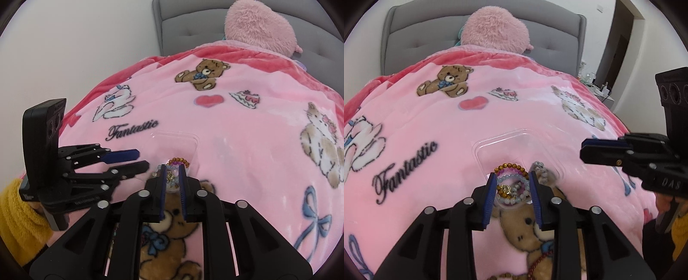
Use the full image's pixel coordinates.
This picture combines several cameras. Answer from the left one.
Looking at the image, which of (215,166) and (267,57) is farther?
(267,57)

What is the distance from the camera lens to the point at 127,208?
0.064m

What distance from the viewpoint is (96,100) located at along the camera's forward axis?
554mm

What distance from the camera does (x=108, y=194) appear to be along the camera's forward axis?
106mm

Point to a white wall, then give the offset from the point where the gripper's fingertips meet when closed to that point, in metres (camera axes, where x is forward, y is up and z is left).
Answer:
(75,54), offset (0.434, 0.568, 0.620)

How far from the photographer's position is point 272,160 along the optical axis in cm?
19.1

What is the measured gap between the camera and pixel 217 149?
253mm

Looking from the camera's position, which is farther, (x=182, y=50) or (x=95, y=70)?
(x=182, y=50)

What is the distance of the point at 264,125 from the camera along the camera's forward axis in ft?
0.817

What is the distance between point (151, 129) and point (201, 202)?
0.280 m

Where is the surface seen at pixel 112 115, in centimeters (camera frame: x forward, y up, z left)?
(42.0, 7.3, 20.2)

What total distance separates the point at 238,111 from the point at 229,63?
0.921ft

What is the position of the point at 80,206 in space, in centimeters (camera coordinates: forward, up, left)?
(8.8, -6.4, 8.3)

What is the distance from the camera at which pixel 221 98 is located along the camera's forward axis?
352 millimetres

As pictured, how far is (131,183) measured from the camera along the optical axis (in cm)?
25.1

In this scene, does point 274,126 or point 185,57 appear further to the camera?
point 185,57

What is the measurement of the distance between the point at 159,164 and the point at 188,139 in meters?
0.083

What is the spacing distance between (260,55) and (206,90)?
0.344m
